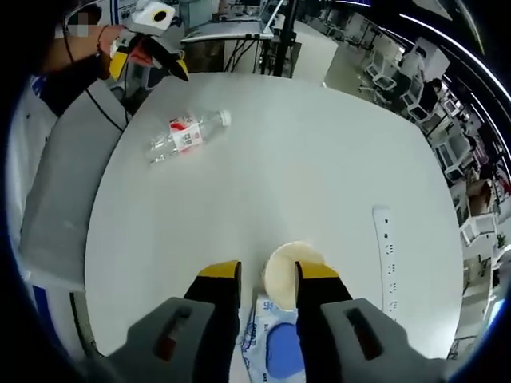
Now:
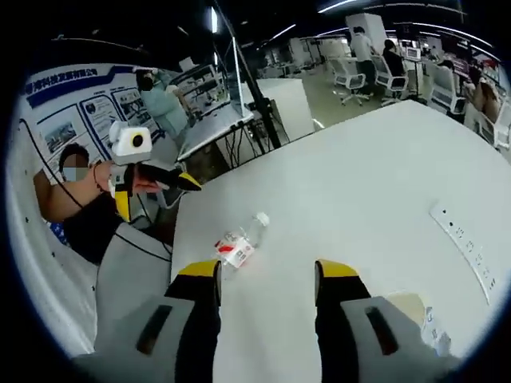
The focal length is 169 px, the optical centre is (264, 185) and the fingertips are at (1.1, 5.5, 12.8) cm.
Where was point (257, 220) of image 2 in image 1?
[219, 117]
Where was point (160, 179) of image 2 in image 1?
[157, 57]
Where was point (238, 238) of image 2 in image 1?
[193, 122]
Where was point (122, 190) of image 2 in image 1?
[123, 52]
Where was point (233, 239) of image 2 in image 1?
[189, 121]
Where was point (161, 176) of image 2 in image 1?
[160, 55]
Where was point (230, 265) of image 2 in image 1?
[174, 145]
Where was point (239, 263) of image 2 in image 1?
[182, 147]
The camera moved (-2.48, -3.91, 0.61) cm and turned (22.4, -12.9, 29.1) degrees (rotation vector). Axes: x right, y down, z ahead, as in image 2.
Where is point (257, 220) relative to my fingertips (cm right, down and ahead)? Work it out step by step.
Match in image 1: (219, 117)
Lens distortion: too large to triangulate
Depth ≈ 31.9 cm
Right of the camera ≈ -1.4 cm
Down from the camera ≈ 6.8 cm
From the fingertips = (right, down, depth) - fingertips = (-1.4, 6.8, 31.9) - (1.1, 5.5, 12.8) = (-2.5, 1.3, 19.1) cm
Between the fingers? no
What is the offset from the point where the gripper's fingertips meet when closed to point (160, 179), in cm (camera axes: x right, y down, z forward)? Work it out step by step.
Match in image 1: (157, 57)
Lens distortion: too large to triangulate
Depth ≈ 27.2 cm
Right of the camera ≈ -19.3 cm
Down from the camera ≈ -1.0 cm
From the fingertips = (right, down, depth) - fingertips = (-19.3, -1.0, 27.2) - (1.1, 5.5, 12.8) = (-20.4, -6.5, 14.4) cm
Between the fingers? no
